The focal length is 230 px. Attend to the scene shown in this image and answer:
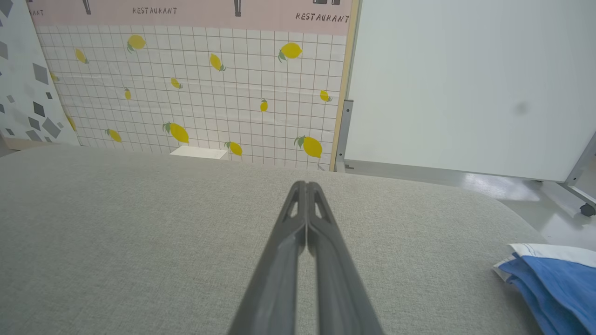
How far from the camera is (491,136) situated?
98.9 centimetres

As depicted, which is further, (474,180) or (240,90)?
(474,180)

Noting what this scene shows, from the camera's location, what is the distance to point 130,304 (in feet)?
0.672

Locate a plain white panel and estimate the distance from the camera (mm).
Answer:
(465, 83), 906 mm

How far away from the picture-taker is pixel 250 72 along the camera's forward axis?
0.843 meters

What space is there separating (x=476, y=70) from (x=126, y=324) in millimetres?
1208

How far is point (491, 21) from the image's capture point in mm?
799

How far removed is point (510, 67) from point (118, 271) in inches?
50.62

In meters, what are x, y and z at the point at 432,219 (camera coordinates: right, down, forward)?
(0.201, 0.079, 0.340)

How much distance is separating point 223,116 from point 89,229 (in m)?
0.721

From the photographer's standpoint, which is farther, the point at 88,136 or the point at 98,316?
the point at 88,136

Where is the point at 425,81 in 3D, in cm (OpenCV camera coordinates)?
(52.0, -34.7, 92.3)

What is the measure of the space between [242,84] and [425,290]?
0.841 m

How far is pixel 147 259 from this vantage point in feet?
0.802

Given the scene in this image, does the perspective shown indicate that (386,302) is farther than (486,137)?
No

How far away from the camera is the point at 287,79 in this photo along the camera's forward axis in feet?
2.744

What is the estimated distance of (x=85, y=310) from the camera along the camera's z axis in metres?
0.197

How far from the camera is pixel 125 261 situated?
0.241 metres
